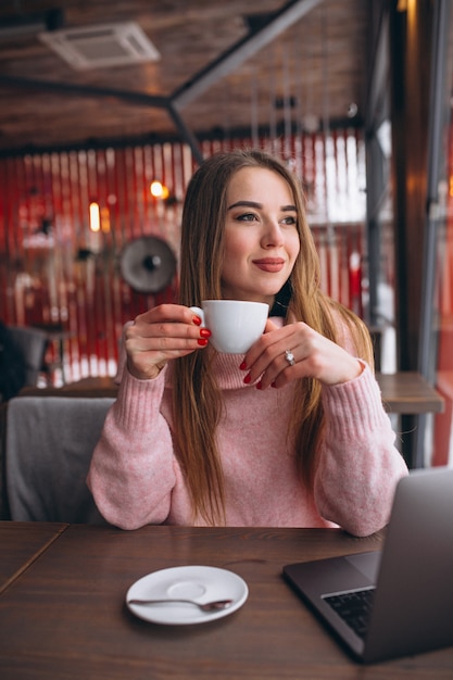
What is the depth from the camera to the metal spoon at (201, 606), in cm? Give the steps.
Edges: (126, 604), (231, 604)
True span across the view ≈ 13.1 cm
Span in pixels = 231 − 126 = 105 px
Focal length ≈ 580 px
Depth = focal length × true span / span in pixels = 580 × 13.1 / 105 = 72.4 cm
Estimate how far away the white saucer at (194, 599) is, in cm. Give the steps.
Edges: (125, 595), (248, 595)
True span across the view ≈ 16.3 cm
Span in pixels = 248 − 125 = 123 px
Depth = focal length × true span / span in pixels = 580 × 16.3 / 123 = 76.9 cm
